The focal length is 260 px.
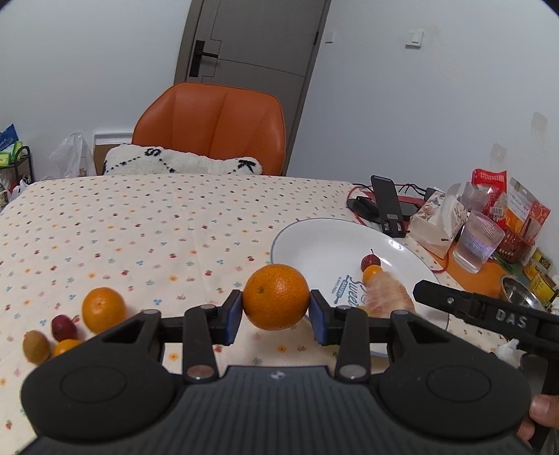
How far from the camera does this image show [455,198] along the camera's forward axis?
431 mm

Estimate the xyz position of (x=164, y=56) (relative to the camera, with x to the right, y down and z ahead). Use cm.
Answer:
(-66.3, -104.2, 115.6)

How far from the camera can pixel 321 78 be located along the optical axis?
4.745 feet

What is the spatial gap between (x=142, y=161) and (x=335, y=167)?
3.525 ft

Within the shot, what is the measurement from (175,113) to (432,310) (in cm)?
80.3

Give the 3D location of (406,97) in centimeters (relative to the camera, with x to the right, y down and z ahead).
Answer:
(56.1, -59.2, 92.0)

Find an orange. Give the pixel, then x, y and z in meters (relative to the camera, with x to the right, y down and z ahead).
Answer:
(276, 296), at (-0.001, 0.033, 0.135)

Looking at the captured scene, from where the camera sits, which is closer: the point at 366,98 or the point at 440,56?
the point at 440,56

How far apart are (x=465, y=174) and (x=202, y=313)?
3.209 feet

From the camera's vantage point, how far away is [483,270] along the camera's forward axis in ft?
1.373

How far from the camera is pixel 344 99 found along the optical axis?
4.225ft

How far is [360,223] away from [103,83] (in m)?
1.597

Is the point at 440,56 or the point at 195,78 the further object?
the point at 195,78

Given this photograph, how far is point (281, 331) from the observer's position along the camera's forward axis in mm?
218

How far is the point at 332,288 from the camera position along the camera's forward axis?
27.3 centimetres

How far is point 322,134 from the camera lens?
1507mm

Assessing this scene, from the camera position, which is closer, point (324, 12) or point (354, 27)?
point (354, 27)

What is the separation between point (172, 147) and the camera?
2.393ft
